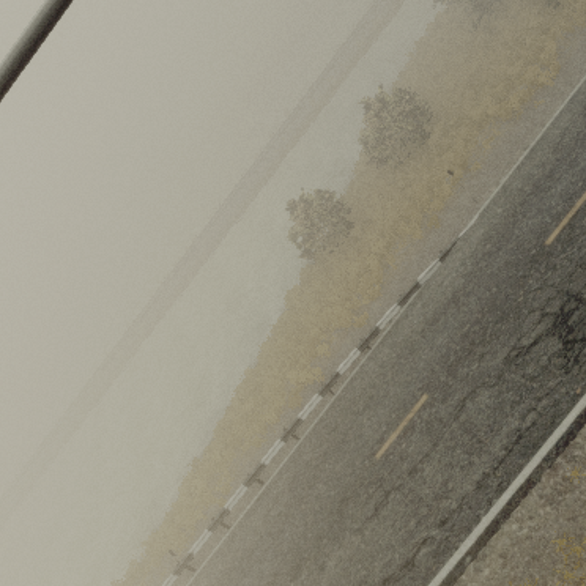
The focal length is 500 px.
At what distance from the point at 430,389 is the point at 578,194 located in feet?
21.8

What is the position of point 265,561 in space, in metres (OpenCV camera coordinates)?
(-0.86, 8.13, 14.54)

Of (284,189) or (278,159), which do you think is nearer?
(284,189)

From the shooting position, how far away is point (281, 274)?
29186 mm

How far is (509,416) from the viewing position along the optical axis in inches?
463

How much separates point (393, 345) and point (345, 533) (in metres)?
6.11

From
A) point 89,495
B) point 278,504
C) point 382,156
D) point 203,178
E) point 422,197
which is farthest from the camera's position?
point 203,178

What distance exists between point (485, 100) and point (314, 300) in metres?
10.5

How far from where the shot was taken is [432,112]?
24287 mm

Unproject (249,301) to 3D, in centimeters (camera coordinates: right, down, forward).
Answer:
(-273, 62, 3053)

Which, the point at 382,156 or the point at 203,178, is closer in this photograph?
the point at 382,156

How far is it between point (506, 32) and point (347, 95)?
58.2 ft

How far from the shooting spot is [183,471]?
23.4m

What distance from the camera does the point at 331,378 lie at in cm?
1689

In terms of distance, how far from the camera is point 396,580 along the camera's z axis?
11.2 m

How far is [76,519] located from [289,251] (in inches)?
882

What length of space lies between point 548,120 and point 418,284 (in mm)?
7073

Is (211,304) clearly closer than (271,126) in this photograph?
Yes

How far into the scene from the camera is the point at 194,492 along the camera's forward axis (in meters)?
20.5

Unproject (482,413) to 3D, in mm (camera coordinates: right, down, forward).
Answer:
(4553, 2961, 12300)

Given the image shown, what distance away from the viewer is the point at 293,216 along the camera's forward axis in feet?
76.1

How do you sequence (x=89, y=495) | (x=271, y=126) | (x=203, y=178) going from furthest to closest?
(x=203, y=178)
(x=271, y=126)
(x=89, y=495)
